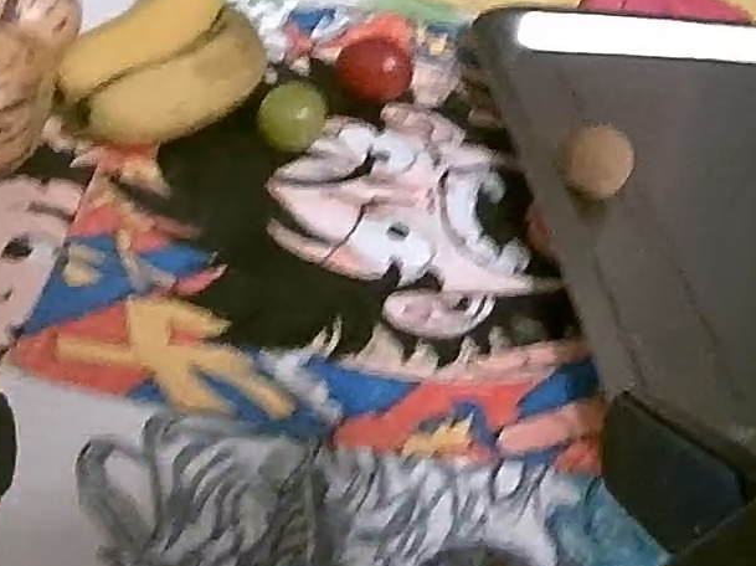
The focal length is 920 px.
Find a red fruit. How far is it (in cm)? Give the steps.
Pixel: (378, 67)
Edge pixels: (337, 71), (412, 71)
Apparent size = 412 - 337 = 75 px
Actual size ≈ 3.2 cm
Depth = focal length * actual size / apparent size = 920 * 3.2 / 75 = 39.3 cm
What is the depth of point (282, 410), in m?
0.24
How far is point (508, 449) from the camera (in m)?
0.24
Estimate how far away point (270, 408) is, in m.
0.24
